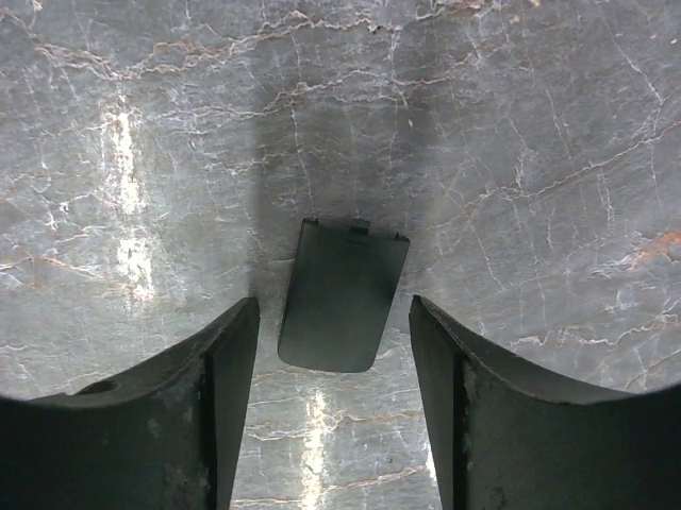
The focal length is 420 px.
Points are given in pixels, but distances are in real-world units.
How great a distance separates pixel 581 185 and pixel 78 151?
0.170 m

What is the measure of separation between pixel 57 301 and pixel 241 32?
0.109 meters

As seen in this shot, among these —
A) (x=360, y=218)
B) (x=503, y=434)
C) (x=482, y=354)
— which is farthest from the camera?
(x=360, y=218)

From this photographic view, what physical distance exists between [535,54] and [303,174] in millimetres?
84

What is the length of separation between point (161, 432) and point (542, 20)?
150mm

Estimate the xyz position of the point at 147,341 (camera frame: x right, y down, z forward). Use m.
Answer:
(-0.071, 0.032, 0.153)

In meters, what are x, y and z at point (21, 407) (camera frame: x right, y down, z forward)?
(-0.031, 0.015, 0.041)

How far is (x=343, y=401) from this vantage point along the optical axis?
17.4 centimetres

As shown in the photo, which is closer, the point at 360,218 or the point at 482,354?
the point at 482,354

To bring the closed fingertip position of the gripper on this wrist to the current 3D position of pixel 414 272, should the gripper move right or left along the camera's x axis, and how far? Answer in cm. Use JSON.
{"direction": "right", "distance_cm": 3.0}

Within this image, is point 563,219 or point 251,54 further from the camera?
point 563,219

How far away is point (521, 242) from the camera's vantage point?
0.156 metres

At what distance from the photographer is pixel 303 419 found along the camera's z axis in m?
0.175

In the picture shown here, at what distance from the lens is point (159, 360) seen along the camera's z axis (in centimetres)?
9.1

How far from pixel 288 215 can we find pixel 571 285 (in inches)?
4.58

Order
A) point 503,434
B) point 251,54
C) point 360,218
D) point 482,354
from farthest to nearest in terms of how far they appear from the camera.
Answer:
1. point 360,218
2. point 251,54
3. point 482,354
4. point 503,434

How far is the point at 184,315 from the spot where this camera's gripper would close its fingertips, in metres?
0.054

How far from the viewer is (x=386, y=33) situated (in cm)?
12.4

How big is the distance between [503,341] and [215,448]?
12.5cm

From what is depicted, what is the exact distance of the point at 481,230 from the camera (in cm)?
15.2

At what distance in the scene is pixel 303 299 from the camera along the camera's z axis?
149 mm

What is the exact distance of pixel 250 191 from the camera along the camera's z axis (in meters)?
0.137

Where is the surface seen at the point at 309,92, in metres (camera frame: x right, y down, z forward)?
(-0.009, -0.050, 0.128)

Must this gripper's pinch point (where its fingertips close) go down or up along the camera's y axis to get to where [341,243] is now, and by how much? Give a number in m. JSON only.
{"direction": "up", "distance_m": 0.022}

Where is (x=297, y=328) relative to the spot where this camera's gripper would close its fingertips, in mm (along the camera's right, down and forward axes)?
(-13, 9, 4)

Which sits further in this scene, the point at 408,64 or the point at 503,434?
the point at 408,64

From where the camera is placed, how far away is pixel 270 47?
0.122 meters
